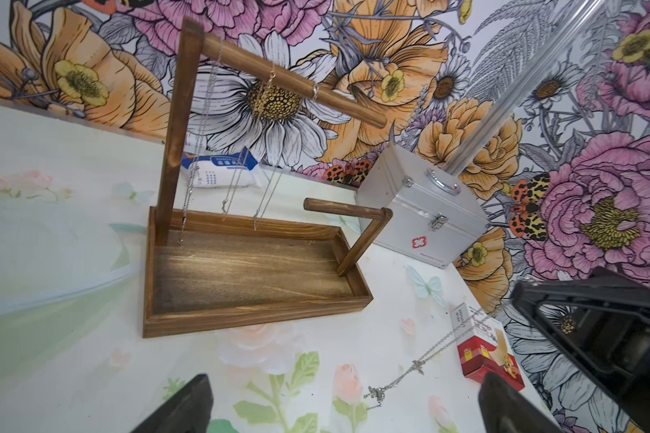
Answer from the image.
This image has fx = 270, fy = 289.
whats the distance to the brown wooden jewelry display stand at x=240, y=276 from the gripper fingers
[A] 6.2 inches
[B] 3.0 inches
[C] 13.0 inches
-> [C]
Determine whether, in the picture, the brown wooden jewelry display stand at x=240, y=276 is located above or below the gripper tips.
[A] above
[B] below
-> [A]
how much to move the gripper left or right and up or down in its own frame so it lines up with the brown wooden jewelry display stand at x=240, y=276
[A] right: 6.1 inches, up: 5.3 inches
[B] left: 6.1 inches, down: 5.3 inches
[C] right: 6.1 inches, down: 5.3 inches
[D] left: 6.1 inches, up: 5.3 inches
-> [B]
